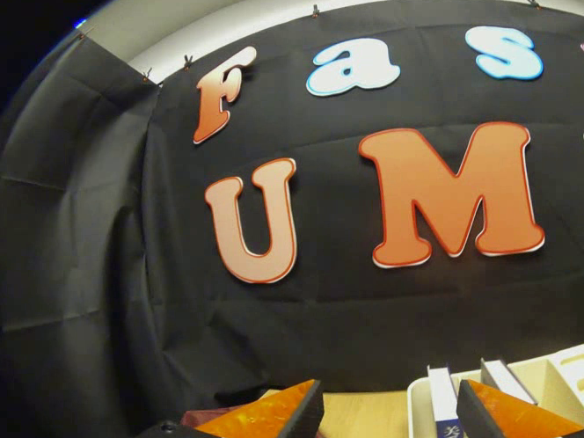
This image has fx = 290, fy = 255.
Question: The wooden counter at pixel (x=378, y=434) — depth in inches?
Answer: 16.6

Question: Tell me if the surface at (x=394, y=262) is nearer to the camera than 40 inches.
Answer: Yes

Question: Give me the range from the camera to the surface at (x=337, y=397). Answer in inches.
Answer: 25.2

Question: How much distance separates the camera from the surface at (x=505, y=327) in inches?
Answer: 18.2

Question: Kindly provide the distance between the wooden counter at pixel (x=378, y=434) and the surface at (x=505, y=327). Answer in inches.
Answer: 16.5

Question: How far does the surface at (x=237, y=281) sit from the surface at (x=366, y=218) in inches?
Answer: 16.2

